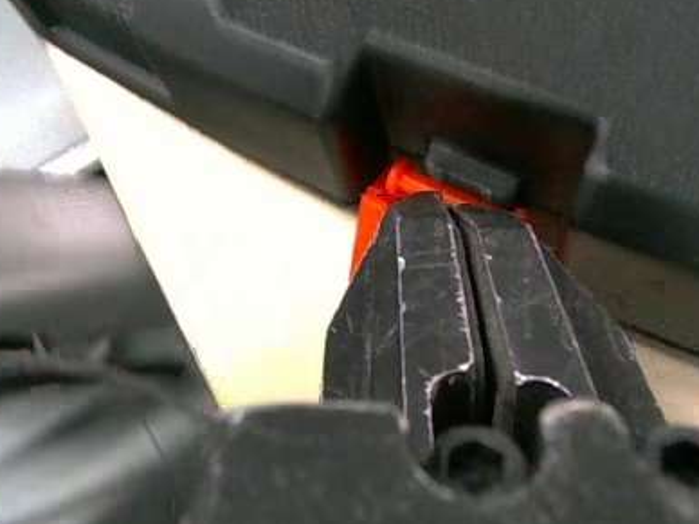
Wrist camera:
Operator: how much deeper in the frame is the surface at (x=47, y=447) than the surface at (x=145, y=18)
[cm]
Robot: The gap is 73.0 cm.
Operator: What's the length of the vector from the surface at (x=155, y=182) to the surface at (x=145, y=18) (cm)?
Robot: That's roughly 6.3 cm.
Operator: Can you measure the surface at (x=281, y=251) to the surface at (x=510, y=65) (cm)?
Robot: They're about 8.2 cm apart.
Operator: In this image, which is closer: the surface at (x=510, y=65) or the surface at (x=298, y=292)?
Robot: It looks like the surface at (x=510, y=65) is nearer.
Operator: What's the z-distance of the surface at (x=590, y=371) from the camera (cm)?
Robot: It's roughly 6.3 cm from the lens.
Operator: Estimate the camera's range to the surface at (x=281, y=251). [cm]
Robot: Maybe 16.3 cm.
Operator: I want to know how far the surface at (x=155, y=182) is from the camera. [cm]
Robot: Close to 17.6 cm.
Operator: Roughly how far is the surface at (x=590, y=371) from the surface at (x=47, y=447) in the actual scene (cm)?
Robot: Estimated: 88.5 cm.
